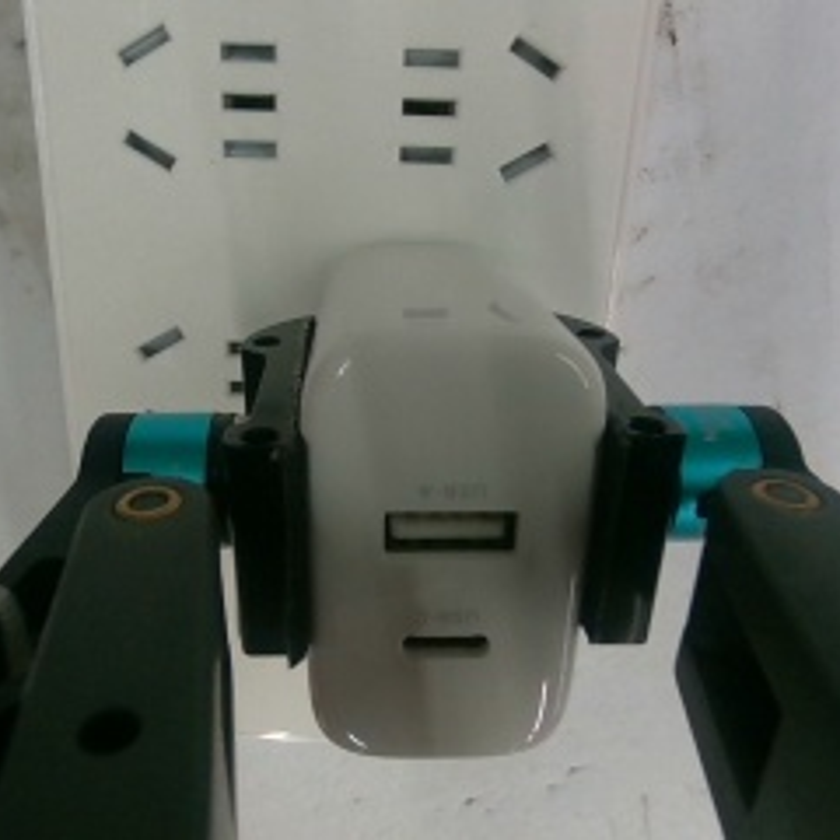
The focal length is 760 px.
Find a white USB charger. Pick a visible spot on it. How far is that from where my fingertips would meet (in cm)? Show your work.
Where the fingertips would meet: pixel (419, 463), depth ~ 11.2 cm
White USB charger: pixel (442, 509), depth ~ 8.6 cm
Forward = object depth - fingertip depth = 8.6 - 11.2 = -2.6 cm
Right of the fingertips ~ 0.1 cm
Down from the fingertips ~ 0.4 cm
Total distance = sqrt(forward**2 + right**2 + down**2) = sqrt((-2.6)**2 + 0.1**2 + 0.4**2) = 2.6 cm
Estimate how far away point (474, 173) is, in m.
0.109
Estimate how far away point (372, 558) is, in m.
0.088
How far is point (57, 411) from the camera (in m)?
0.153
